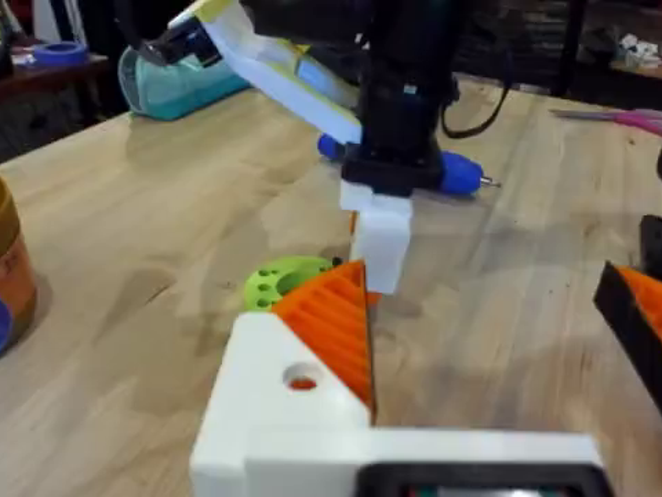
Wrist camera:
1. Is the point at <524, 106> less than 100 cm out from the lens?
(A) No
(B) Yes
B
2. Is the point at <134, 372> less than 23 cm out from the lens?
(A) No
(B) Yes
A
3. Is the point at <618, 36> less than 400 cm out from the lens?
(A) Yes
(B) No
A
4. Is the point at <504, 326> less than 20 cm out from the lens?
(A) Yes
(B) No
B
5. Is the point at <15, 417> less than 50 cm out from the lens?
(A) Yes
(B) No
A
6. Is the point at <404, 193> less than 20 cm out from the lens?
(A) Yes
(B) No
B
